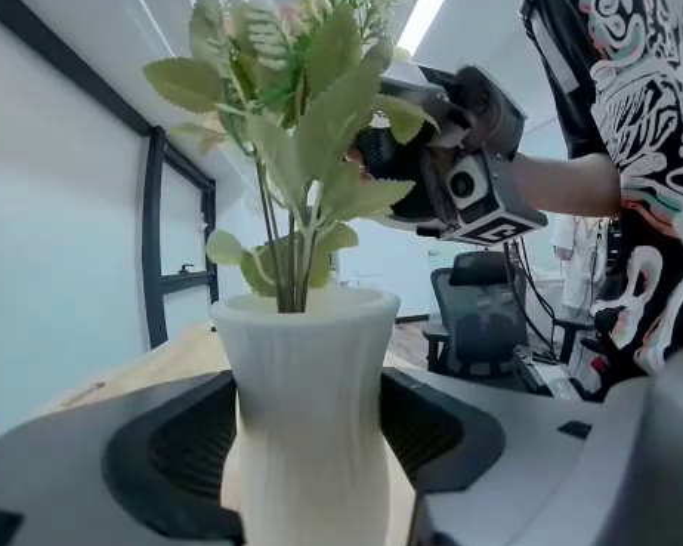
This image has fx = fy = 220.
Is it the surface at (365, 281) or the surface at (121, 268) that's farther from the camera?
The surface at (365, 281)
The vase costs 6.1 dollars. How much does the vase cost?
6.1 dollars
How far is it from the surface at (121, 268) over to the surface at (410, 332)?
Roughly 3199 mm
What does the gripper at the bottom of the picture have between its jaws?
It has a white vase between its dark jaws.
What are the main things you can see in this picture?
Vase, leafy stems, gripper, office chair, person, table
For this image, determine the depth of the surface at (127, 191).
Roughly 774 mm
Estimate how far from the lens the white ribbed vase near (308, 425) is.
Roughly 68 mm
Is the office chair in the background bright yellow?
No, the office chair is dark.
